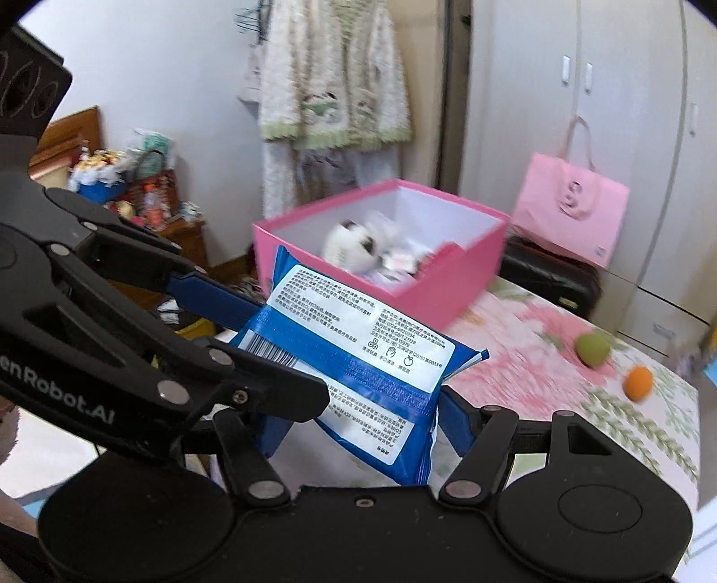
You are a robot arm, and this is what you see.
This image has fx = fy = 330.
1. Which is farther from the spot the photo was taken from, the point at (491, 242) or the point at (491, 170)?
[A] the point at (491, 242)
[B] the point at (491, 170)
B
2. Which is farther from the spot the photo was taken from, the point at (251, 209) or the knitted cardigan located at (331, 77)?
[A] the knitted cardigan located at (331, 77)
[B] the point at (251, 209)
B
3. Which is farther from the spot the photo was taken from, the point at (223, 241) or the point at (300, 125)?
[A] the point at (300, 125)
[B] the point at (223, 241)
B
4. Which is farther from the spot the photo was taken from, the point at (460, 376) or the point at (568, 307)?
[A] the point at (460, 376)
[B] the point at (568, 307)
B
5. Now find how far the point at (491, 242) is from the knitted cardigan located at (331, 77).
[A] 4256 millimetres
[B] 840 millimetres
[C] 2478 millimetres
[D] 1443 millimetres
B
